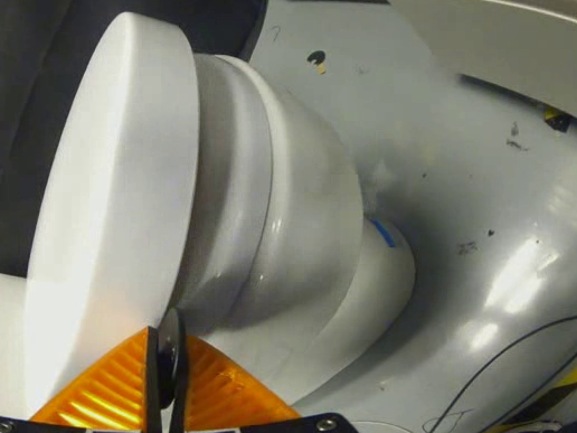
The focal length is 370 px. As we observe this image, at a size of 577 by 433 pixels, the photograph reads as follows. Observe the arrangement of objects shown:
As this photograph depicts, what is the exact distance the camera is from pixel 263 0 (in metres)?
0.900

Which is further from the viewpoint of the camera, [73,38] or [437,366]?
[73,38]

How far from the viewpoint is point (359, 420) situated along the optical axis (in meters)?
0.387

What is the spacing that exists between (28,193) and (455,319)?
1.042m

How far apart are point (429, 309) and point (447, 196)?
0.516 ft

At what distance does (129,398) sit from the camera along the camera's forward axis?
0.086 m

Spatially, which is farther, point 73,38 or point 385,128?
point 73,38

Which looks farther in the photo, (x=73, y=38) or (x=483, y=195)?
(x=73, y=38)

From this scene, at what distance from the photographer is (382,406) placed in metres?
0.378

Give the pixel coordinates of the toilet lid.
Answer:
(116, 198)

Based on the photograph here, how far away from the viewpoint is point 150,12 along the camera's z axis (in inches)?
30.19

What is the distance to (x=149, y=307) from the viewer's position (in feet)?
0.393

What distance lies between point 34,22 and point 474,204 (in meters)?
1.010

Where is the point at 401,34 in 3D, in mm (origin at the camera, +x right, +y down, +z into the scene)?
(219, -335, 534)

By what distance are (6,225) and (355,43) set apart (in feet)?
3.457

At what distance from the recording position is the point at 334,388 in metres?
0.430

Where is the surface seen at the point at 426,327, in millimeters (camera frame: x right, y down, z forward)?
(177, 153, 408)

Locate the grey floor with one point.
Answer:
[520, 209]

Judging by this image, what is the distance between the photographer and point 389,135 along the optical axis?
0.520 m
